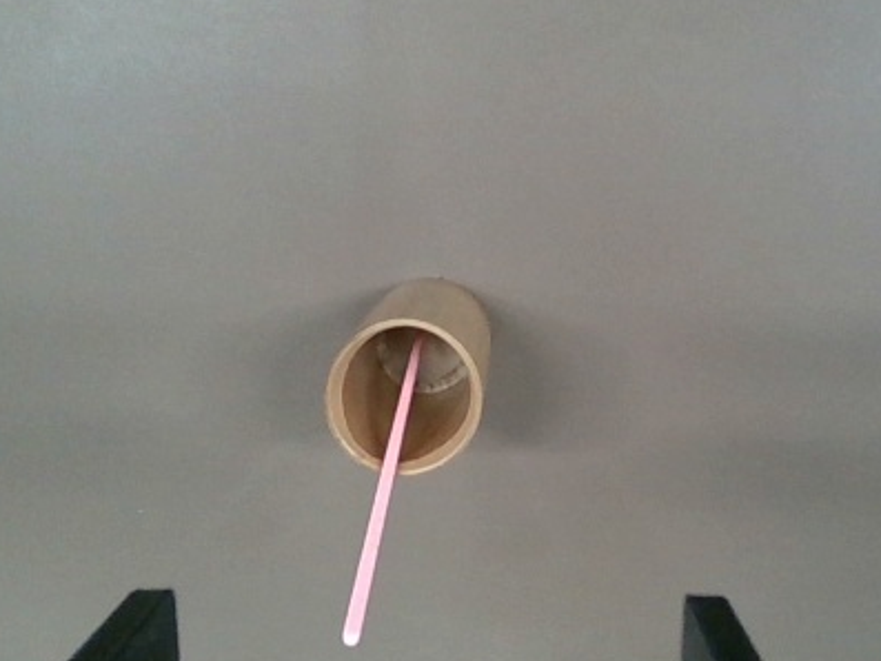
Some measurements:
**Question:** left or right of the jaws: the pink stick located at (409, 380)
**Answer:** left

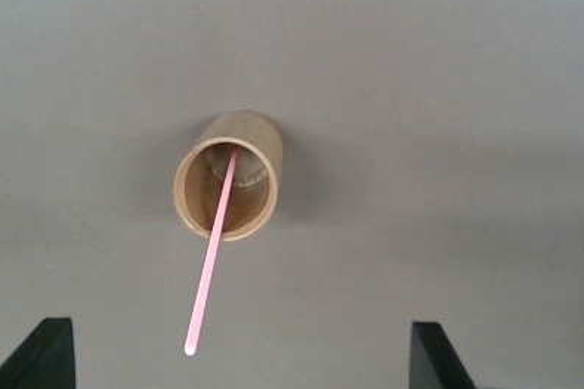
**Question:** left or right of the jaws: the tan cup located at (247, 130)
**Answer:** left

